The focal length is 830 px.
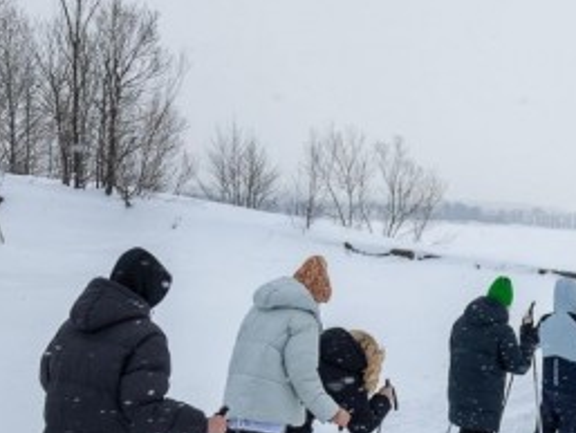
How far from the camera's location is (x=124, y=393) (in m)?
3.67

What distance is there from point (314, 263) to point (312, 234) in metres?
22.4

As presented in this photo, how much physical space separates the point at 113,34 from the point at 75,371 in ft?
101

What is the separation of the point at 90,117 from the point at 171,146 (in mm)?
3328

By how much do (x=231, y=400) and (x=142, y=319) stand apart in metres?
1.15

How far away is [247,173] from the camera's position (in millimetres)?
59425

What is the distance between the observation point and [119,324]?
375 centimetres

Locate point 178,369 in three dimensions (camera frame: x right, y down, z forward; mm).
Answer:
(-1250, 1792, 9942)

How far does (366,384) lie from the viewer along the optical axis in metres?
5.70

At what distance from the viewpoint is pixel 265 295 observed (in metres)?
4.86

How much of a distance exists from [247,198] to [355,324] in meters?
46.5

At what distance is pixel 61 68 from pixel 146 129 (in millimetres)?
6846

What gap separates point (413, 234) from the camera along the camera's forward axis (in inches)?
1875

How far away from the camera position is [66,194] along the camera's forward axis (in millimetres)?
27650

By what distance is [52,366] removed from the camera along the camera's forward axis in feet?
12.8

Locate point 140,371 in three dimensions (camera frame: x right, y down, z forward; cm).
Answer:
(-62, 67, 369)

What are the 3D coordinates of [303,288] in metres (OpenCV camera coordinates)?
(0.10, 0.42, 4.86)

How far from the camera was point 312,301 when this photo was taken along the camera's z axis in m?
4.89
